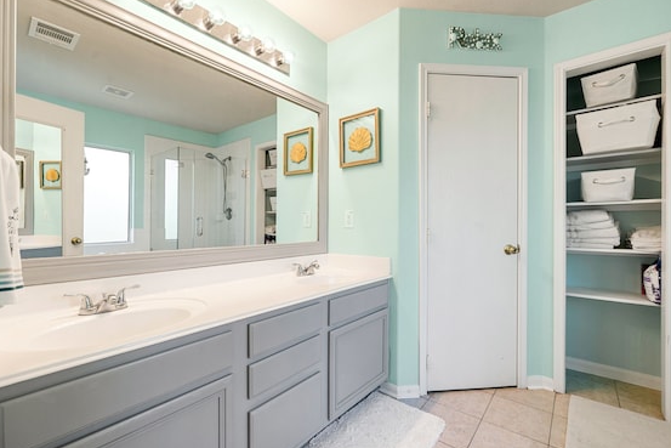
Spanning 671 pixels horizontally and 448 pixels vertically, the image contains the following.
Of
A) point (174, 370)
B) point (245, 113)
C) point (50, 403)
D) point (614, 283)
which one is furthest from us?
point (614, 283)

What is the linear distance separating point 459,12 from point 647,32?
1.03 metres

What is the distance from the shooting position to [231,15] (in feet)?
5.56

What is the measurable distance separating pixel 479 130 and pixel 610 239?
109 centimetres

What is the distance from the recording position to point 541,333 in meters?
2.06

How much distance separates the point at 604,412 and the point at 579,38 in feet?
7.37

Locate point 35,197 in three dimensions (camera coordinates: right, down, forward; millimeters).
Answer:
(-1087, -97, 1159)

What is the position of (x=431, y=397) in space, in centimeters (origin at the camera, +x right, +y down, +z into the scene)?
(60, 109, 198)

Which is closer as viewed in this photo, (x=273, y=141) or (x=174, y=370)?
(x=174, y=370)

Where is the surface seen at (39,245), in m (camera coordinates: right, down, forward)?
(-1.06, 0.08, 1.14)

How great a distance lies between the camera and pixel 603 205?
7.07 feet

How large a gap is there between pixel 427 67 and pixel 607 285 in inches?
78.3

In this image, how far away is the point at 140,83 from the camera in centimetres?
142

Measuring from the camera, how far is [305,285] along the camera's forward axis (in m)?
1.61

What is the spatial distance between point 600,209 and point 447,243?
1.17 m

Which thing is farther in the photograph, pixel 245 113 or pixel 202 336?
pixel 245 113

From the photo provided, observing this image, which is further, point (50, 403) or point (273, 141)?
point (273, 141)

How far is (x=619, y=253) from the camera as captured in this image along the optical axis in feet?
6.49

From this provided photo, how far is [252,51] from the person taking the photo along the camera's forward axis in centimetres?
177

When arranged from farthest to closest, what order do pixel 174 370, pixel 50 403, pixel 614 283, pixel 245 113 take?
pixel 614 283 > pixel 245 113 > pixel 174 370 > pixel 50 403

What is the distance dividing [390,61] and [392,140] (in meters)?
0.51

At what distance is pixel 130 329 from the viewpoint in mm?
1160

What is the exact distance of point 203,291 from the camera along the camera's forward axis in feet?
4.86
